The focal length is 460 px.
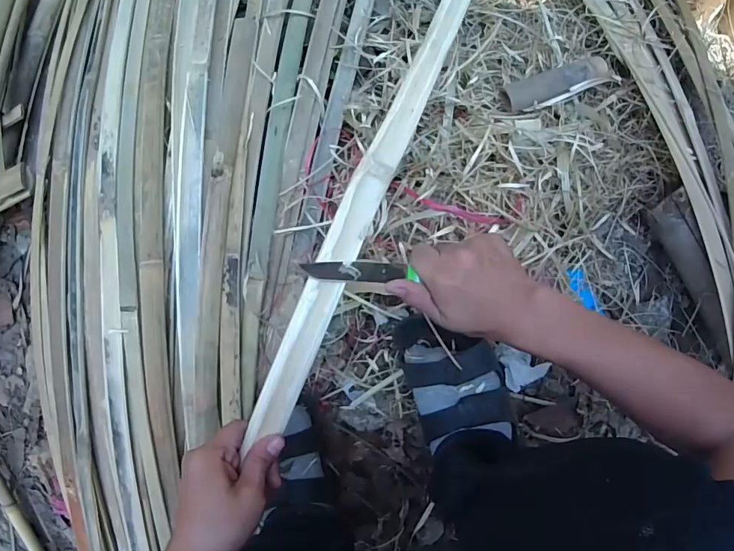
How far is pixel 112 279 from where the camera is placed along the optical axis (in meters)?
0.517

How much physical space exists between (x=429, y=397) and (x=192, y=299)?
0.295 metres

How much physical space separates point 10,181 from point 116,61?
23.6cm

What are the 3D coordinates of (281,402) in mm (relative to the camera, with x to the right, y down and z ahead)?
(-67, 101, 353)

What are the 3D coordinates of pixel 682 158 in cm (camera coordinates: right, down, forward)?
(37.2, -13.6, 43.5)

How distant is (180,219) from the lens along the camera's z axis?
1.716 feet

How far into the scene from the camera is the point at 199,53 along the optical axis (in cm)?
52.2

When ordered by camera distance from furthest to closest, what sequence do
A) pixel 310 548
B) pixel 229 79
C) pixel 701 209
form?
pixel 229 79
pixel 310 548
pixel 701 209

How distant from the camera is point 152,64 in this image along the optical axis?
0.539m

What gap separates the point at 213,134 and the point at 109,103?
17.4 centimetres

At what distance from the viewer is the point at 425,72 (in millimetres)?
390

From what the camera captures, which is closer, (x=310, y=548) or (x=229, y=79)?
(x=310, y=548)

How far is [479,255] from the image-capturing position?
36.8 cm

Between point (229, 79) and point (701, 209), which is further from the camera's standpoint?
point (229, 79)

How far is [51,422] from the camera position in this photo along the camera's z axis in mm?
529

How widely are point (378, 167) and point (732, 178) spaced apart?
43.0 centimetres

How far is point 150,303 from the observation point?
20.47 inches

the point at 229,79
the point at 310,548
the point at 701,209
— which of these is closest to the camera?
the point at 701,209

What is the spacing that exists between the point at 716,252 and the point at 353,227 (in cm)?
41.6

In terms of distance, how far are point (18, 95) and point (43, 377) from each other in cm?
48.6

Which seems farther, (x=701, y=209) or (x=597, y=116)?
(x=597, y=116)

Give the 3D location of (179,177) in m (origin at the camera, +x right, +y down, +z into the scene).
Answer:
(-0.229, -0.121, 0.524)

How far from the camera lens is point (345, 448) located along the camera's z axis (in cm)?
54.8
